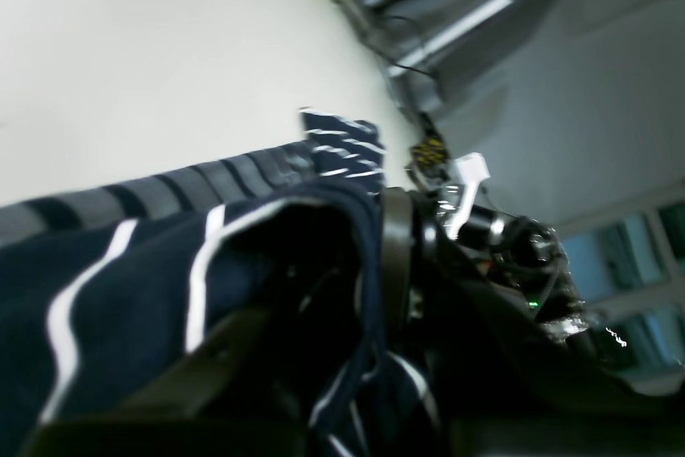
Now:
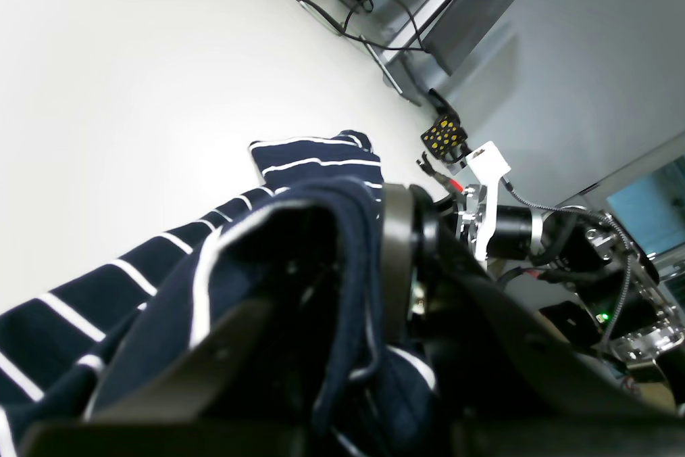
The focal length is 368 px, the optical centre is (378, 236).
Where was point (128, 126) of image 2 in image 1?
[227, 70]
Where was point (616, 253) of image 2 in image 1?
[552, 257]
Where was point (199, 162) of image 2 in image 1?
[266, 111]
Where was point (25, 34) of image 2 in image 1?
out of view
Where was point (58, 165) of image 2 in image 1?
[192, 84]
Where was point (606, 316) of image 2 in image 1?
[535, 304]
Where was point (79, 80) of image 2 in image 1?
[200, 26]
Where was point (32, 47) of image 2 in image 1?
out of view
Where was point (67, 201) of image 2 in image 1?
[197, 110]
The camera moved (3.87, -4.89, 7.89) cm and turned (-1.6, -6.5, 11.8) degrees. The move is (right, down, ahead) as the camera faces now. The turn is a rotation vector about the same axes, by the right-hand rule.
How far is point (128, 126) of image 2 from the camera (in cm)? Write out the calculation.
Same point in image 1: (227, 70)
Lens distortion: small
Corrected for the turn = (227, 70) rotated by (1.6, 6.5, -11.8) degrees = (242, 94)
Disparity in x = 242 − 128 = 114 px
Pixels from centre = 242 − 378 = -136 px
Depth = (focal length × move right − pixels from centre × move ahead) / disparity = (368 × 3.87 − (-136) × 7.89) / 114 = (1424.16 − (-1073.04)) / 114 = 2497.2 / 114 = 21.9 cm
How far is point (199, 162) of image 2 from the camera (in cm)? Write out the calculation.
Same point in image 1: (266, 111)
Lens distortion: small
Corrected for the turn = (266, 111) rotated by (1.6, 6.5, -11.8) degrees = (286, 124)
Disparity in x = 286 − 199 = 87 px
Pixels from centre = 286 − 378 = -92 px
Depth = (focal length × move right − pixels from centre × move ahead) / disparity = (368 × 3.87 − (-92) × 7.89) / 87 = (1424.16 − (-725.88)) / 87 = 2150.04 / 87 = 24.7 cm
